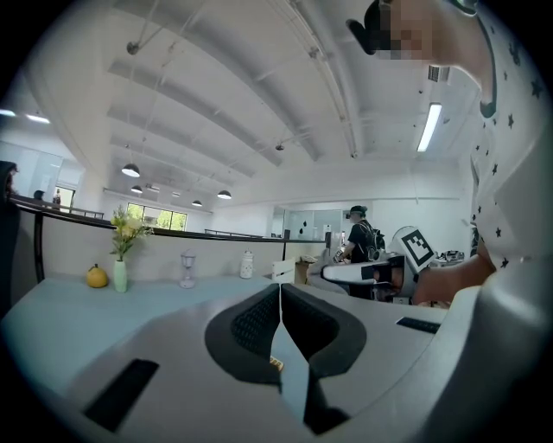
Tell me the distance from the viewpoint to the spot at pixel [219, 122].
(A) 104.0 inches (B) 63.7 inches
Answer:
A
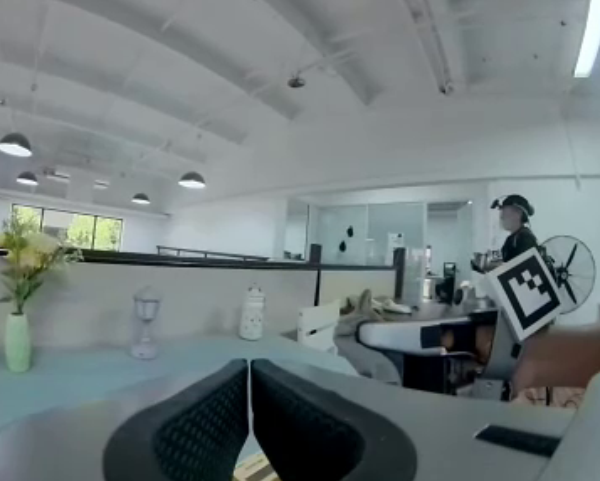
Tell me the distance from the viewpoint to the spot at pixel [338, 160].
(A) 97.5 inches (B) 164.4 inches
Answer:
B
